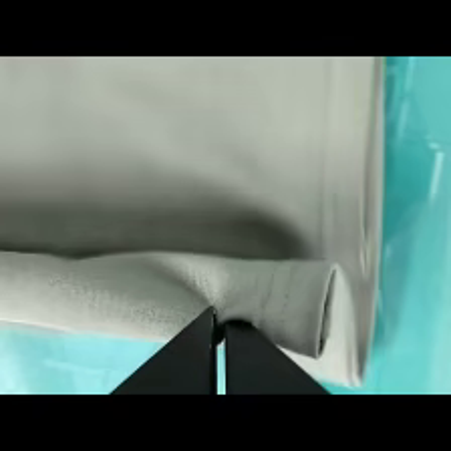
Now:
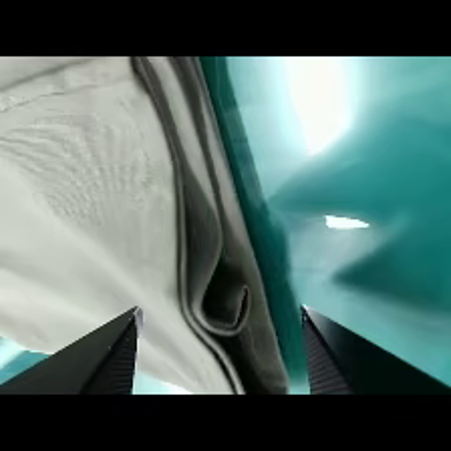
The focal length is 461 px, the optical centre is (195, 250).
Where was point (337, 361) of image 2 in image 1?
on the gripper
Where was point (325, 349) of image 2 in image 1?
on the gripper
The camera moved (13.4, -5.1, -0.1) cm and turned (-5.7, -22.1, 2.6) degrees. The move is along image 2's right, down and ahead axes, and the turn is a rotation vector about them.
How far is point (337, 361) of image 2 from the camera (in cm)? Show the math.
Match in image 1: it moves with the camera, so can't triangulate
Depth ≈ 13.7 cm
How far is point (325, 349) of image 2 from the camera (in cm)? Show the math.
Match in image 1: it moves with the camera, so can't triangulate
Depth ≈ 14.6 cm
